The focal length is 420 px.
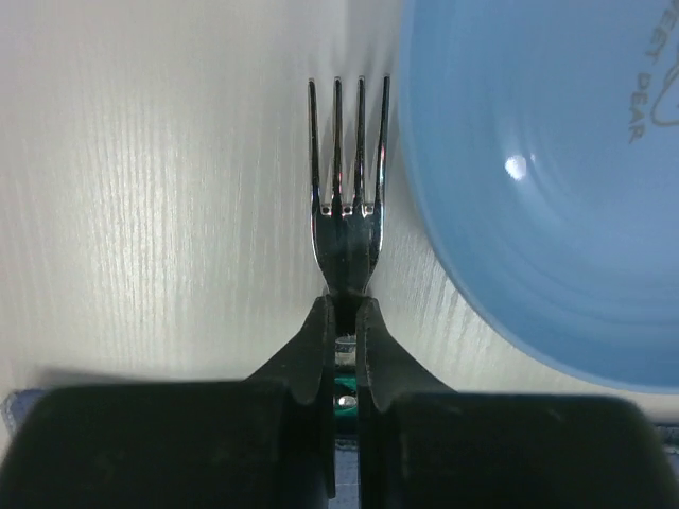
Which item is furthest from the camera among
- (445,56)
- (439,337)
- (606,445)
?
(439,337)

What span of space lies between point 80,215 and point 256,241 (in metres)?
0.058

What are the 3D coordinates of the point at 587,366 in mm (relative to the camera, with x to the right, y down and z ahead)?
(78, 36, 133)

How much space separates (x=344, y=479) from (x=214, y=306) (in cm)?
9.3

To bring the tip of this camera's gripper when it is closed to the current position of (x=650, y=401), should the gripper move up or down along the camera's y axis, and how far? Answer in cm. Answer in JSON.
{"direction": "down", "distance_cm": 4.0}

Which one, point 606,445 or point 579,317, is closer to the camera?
point 606,445

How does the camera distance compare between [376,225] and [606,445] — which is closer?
[606,445]

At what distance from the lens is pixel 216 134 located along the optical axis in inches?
4.93

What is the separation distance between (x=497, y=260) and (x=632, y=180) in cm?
4.9

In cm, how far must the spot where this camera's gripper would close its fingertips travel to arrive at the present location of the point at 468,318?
4.4

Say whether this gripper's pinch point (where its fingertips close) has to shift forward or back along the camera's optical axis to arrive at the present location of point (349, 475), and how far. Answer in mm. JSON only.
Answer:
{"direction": "forward", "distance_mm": 23}

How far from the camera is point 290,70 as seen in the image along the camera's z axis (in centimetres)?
11.8

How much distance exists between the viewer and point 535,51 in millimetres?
115

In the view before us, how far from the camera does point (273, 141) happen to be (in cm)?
12.6

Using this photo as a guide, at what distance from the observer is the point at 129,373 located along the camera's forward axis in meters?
0.159

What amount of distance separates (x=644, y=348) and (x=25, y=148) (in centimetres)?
21.2

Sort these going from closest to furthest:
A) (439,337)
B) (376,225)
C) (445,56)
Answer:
(445,56) → (376,225) → (439,337)

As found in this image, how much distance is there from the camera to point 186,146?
126 mm

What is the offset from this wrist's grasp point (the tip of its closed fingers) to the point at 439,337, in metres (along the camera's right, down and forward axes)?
(0.034, 0.011, 0.004)

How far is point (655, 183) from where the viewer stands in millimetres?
130

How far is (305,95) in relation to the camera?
121 mm

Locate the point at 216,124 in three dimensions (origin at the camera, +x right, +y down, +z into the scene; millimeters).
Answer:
(-38, -39, 124)

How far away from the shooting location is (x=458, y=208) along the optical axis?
0.125 metres

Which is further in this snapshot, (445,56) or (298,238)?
(298,238)

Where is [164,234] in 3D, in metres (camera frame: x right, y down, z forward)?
(-0.060, -0.007, 0.137)

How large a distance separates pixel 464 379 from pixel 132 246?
13.1 cm

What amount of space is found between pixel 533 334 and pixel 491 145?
0.198ft
